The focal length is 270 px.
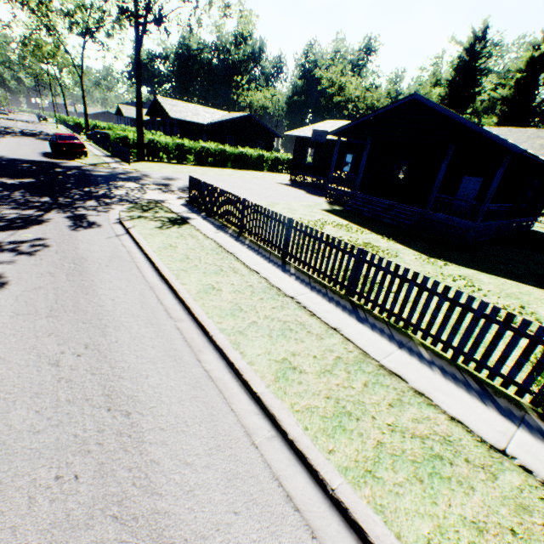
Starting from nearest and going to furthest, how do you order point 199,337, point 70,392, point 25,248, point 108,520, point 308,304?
point 108,520
point 70,392
point 199,337
point 308,304
point 25,248

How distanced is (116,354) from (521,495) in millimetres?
5201

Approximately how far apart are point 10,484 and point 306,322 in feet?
13.9

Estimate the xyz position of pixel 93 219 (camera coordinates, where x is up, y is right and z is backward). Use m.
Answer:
(1.75, -6.00, -9.12)

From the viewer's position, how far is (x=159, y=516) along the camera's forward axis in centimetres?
240

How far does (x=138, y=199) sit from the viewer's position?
12312mm

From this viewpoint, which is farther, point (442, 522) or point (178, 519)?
point (442, 522)

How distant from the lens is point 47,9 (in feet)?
138

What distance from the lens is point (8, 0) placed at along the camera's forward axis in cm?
3884

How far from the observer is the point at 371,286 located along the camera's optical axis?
6.07 meters

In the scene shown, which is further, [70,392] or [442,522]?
[70,392]

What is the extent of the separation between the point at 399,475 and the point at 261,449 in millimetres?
1497

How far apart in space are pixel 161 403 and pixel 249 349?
4.73ft

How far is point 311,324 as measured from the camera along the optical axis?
5.24m

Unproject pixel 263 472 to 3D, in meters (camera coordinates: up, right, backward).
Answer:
(-2.10, -0.09, -2.85)

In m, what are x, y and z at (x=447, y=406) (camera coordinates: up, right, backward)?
(-1.92, 2.50, -3.88)

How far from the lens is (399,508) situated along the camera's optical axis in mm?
2625

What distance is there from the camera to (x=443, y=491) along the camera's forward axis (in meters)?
2.82

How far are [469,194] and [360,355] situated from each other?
1863cm

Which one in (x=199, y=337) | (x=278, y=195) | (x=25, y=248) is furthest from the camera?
(x=278, y=195)

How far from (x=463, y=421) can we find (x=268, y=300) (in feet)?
12.1

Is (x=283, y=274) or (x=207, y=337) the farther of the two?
(x=283, y=274)

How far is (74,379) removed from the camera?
3.51m
